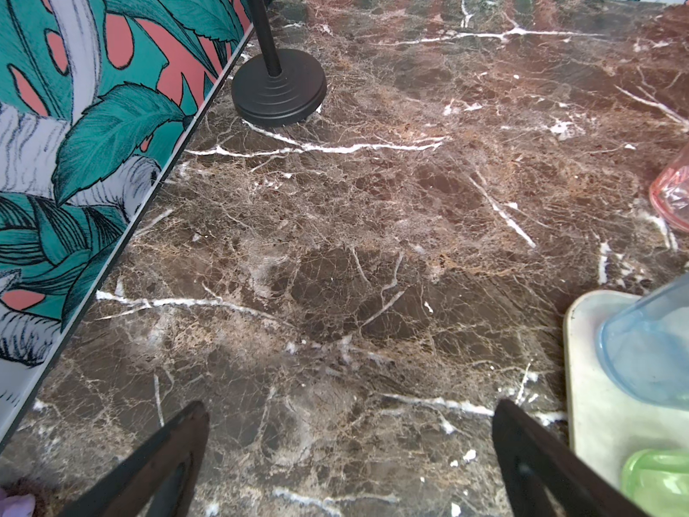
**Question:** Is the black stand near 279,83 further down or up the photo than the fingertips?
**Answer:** up

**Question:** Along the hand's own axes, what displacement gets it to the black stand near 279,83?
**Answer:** left: 7.3 centimeters, up: 9.7 centimeters, forward: 31.8 centimeters

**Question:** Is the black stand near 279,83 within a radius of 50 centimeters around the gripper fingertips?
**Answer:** yes

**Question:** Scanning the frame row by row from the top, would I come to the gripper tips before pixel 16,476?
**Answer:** yes

